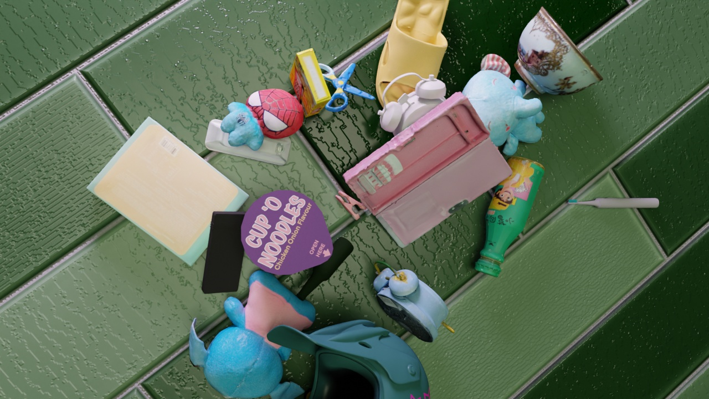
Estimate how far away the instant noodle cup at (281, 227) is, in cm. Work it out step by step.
Opposite edges: (240, 238), (331, 238)
Actual span ≈ 14.0 cm
Apparent span = 331 - 240 = 91 px
Focal length ≈ 510 px
Distance from the camera = focal length * actual span / apparent span = 510 * 14.0 / 91 = 78.5 cm
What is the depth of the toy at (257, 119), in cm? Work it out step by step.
Opposite edges: (221, 130), (296, 98)
Actual span ≈ 12.8 cm
Apparent span = sqrt((296 - 221)^2 + (130 - 98)^2) = 82 px
Distance from the camera = focal length * actual span / apparent span = 510 * 12.8 / 82 = 79.6 cm
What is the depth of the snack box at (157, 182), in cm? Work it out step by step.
Opposite edges: (105, 165), (207, 246)
Actual span ≈ 20.2 cm
Apparent span = sqrt((207 - 105)^2 + (246 - 165)^2) = 130 px
Distance from the camera = focal length * actual span / apparent span = 510 * 20.2 / 130 = 79.2 cm
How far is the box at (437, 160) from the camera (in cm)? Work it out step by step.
Opposite edges: (370, 212), (487, 129)
Actual span ≈ 23.5 cm
Apparent span = sqrt((487 - 370)^2 + (212 - 129)^2) = 143 px
Distance from the camera = focal length * actual span / apparent span = 510 * 23.5 / 143 = 83.8 cm
